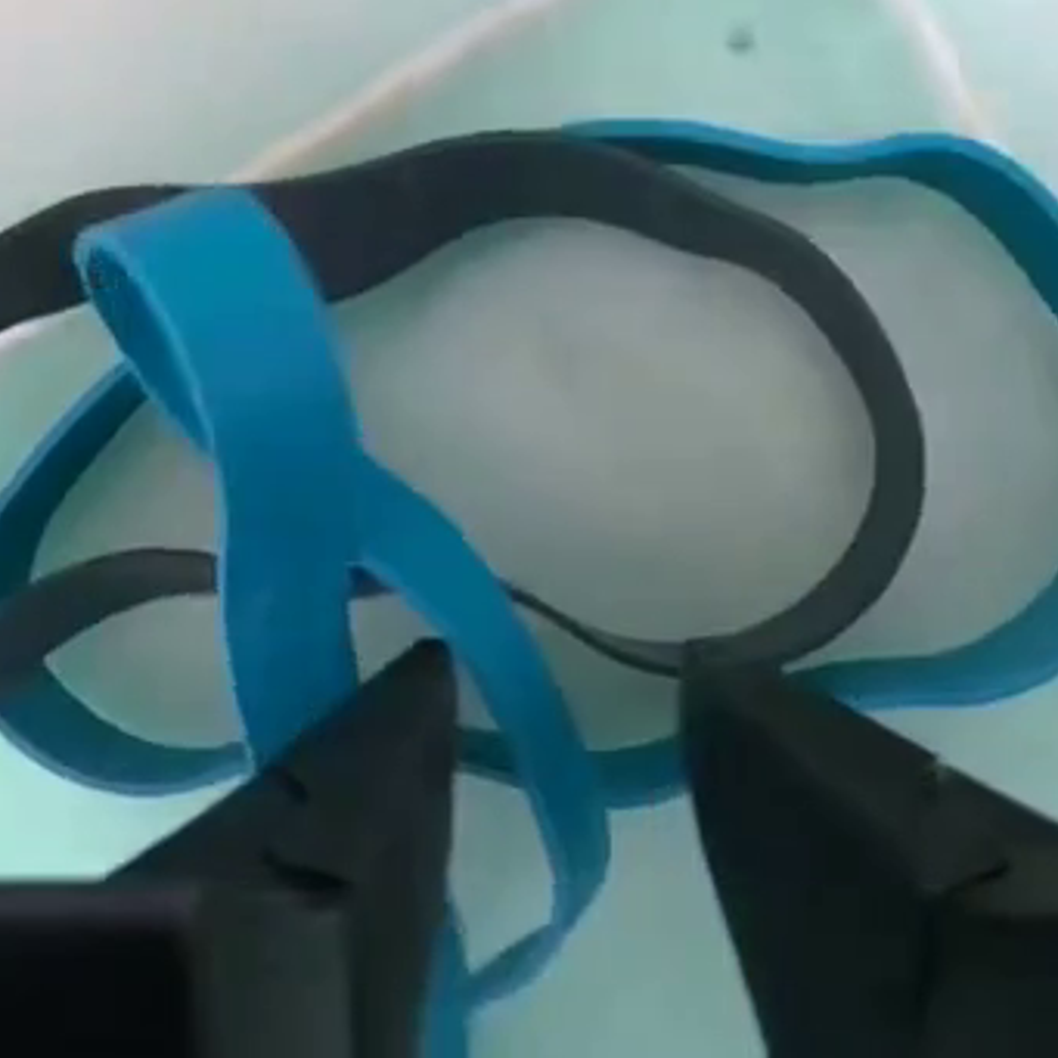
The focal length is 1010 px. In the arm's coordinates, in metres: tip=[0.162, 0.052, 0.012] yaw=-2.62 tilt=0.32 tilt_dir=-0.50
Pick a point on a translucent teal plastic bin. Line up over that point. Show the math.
Translucent teal plastic bin: pixel (603, 395)
Where the gripper would land: (568, 671)
Error right in the image ≈ 0.001 m
Error up in the image ≈ 0.030 m
Image right, in the arm's axes = (cos(yaw), sin(yaw)) = (cos(-2.62), sin(-2.62)) = (-0.867, -0.498)
Image up, in the arm's axes = (-sin(yaw), cos(yaw)) = (0.498, -0.867)
Move = error right × image right + error up × image up = 0.001 × (-0.867, -0.498) + 0.030 × (0.498, -0.867) = (0.014, -0.027) m
Target = tip + move = (0.162, 0.052) + (0.014, -0.027) = (0.176, 0.025) m
Distance to move = √(0.014² + (-0.027)²) = 0.030 m
Lined up already (within 0.02 m)? 0.030 ≥ 0.02, so no
